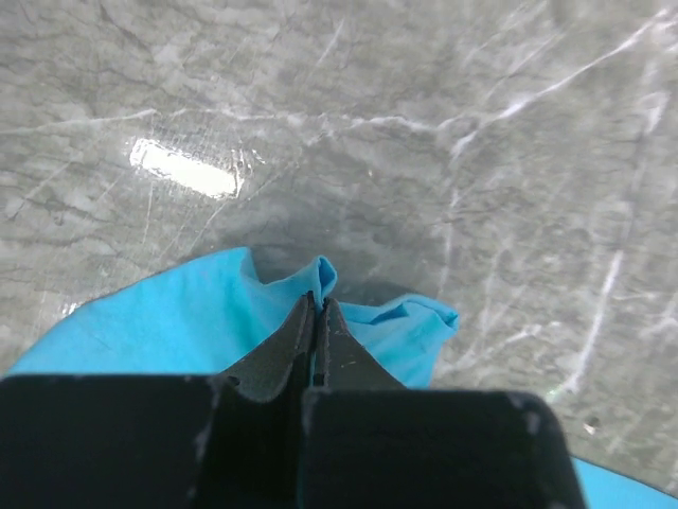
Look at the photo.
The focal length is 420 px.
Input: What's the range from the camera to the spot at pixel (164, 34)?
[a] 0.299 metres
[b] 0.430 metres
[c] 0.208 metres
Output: [c] 0.208 metres
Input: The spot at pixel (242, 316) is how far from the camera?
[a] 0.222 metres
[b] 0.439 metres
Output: [a] 0.222 metres
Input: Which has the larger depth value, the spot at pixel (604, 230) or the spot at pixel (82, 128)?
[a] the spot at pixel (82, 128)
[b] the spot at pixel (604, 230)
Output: [b] the spot at pixel (604, 230)
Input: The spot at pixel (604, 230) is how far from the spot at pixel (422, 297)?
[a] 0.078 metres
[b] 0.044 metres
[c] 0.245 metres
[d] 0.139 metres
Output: [d] 0.139 metres
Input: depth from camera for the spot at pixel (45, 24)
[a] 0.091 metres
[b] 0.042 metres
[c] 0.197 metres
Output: [c] 0.197 metres
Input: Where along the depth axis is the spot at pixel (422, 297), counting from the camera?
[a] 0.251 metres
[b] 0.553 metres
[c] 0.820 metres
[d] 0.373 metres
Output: [a] 0.251 metres
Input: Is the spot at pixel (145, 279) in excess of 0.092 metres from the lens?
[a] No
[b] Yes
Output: [b] Yes
